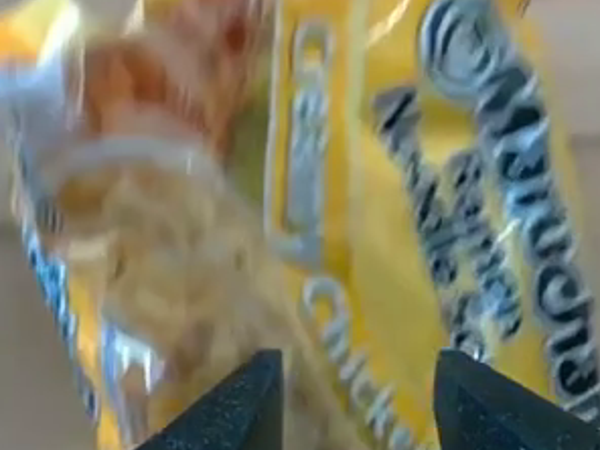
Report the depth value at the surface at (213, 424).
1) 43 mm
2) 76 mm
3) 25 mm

2)

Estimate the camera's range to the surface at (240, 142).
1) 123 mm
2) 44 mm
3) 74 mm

1)

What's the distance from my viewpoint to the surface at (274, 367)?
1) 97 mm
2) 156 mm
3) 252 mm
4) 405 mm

1)

